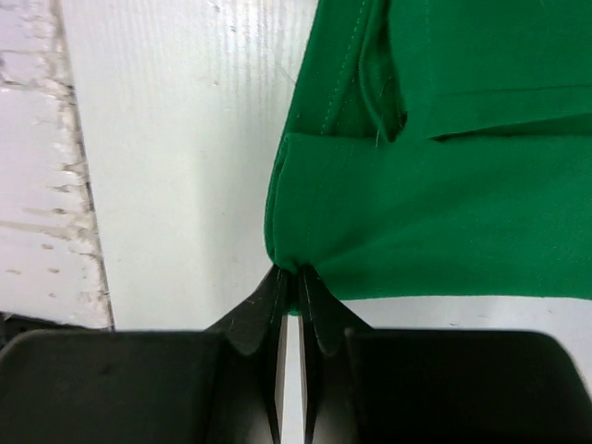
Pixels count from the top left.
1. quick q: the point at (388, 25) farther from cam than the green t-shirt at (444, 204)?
Nope.
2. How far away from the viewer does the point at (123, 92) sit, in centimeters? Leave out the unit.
19
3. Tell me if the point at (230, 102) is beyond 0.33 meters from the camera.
Nope.
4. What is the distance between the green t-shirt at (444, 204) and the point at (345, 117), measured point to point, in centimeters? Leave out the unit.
6
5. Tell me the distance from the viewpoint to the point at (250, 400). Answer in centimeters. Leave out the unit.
6
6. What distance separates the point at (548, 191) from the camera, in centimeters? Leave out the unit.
16
